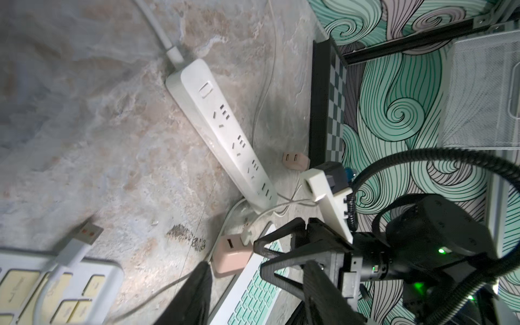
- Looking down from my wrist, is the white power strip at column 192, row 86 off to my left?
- yep
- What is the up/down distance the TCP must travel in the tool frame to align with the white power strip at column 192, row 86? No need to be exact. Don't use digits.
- up: three inches
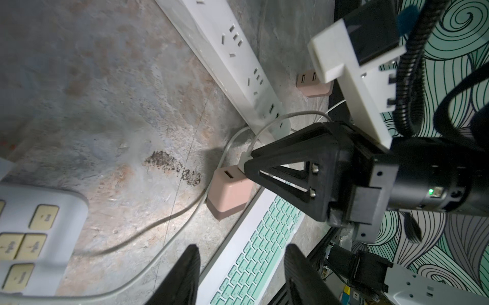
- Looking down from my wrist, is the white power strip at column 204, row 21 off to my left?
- yep
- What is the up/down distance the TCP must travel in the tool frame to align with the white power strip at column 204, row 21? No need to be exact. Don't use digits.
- up: five inches
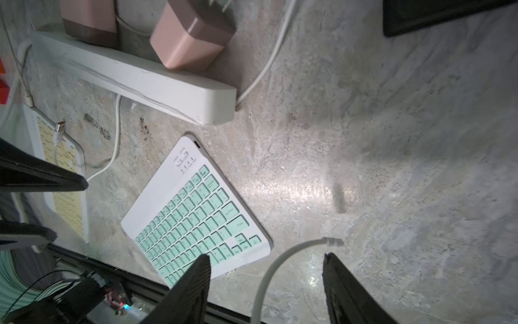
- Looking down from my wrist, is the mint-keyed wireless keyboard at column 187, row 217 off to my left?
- yep
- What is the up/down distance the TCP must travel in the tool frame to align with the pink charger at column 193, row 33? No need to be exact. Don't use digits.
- up: four inches
